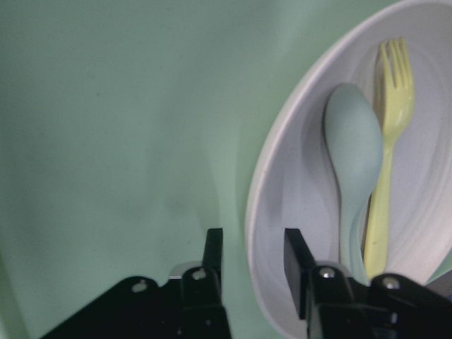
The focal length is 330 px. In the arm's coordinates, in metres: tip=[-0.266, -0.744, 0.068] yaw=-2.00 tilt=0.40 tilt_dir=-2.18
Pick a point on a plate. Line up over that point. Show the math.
Plate: pixel (294, 191)
Where the gripper would land: (223, 214)
Offset right in the picture: about 0.047 m
Offset up in the picture: about 0.010 m
Picture right, in the arm's axes = (cos(yaw), sin(yaw)) = (cos(-2.00), sin(-2.00)) = (-0.416, -0.909)
Picture up, in the arm's axes = (-sin(yaw), cos(yaw)) = (0.909, -0.416)
Move = offset right * picture right + offset up * picture up = 0.047 * (-0.416, -0.909) + 0.010 * (0.909, -0.416) = (-0.010, -0.047) m
Goal = tip + move = (-0.266, -0.744) + (-0.010, -0.047) = (-0.276, -0.791) m
Length of the move = sqrt((-0.010)^2 + (-0.047)^2) = 0.048 m
Lined up already (within 0.02 m)? 0.048 >= 0.02, so no
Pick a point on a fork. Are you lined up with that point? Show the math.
Fork: pixel (394, 88)
Where the gripper would land: (223, 214)
Offset right in the picture: about 0.105 m
Offset up in the picture: about 0.071 m
Picture right, in the arm's axes = (cos(yaw), sin(yaw)) = (cos(-2.00), sin(-2.00)) = (-0.416, -0.909)
Picture up, in the arm's axes = (-sin(yaw), cos(yaw)) = (0.909, -0.416)
Move = offset right * picture right + offset up * picture up = 0.105 * (-0.416, -0.909) + 0.071 * (0.909, -0.416) = (0.021, -0.125) m
Goal = tip + move = (-0.266, -0.744) + (0.021, -0.125) = (-0.245, -0.869) m
Length of the move = sqrt(0.021^2 + (-0.125)^2) = 0.127 m
Lined up (within 0.02 m)? 0.127 >= 0.02, so no
